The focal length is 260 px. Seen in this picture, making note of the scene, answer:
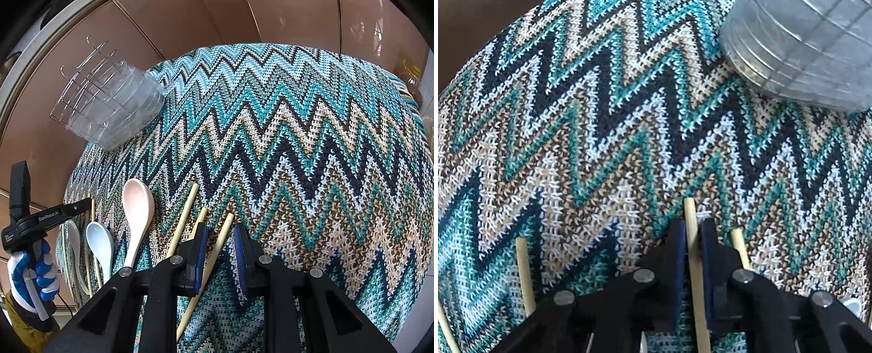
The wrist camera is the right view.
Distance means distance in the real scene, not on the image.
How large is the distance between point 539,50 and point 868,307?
0.283m

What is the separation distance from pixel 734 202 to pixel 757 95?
0.232 feet

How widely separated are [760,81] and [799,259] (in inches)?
4.25

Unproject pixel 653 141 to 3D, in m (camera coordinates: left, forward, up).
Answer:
(0.001, 0.131, 0.018)

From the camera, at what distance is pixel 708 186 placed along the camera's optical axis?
0.129 m

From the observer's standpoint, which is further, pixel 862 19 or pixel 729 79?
pixel 729 79

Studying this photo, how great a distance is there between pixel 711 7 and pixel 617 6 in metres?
0.071

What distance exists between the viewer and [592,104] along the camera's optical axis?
132mm

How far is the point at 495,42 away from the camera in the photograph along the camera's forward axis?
0.131 metres

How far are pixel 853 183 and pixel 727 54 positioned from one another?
124 mm

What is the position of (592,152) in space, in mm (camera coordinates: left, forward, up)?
(31, 126, 12)

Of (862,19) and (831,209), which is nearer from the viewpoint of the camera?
(862,19)

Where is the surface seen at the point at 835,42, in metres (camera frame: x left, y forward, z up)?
(-0.081, 0.085, 0.061)

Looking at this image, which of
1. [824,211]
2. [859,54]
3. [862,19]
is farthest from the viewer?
[824,211]

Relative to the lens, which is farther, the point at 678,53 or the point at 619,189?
the point at 678,53

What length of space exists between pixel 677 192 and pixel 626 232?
31 mm

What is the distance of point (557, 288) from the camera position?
0.110 m

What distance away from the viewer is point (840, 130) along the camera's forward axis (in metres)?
0.148

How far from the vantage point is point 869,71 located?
0.097 meters

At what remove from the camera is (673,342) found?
109 millimetres

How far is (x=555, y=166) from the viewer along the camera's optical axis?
0.123 m

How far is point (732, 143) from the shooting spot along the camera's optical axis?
13.6cm

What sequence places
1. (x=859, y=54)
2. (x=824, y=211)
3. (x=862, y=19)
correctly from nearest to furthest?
(x=862, y=19) → (x=859, y=54) → (x=824, y=211)
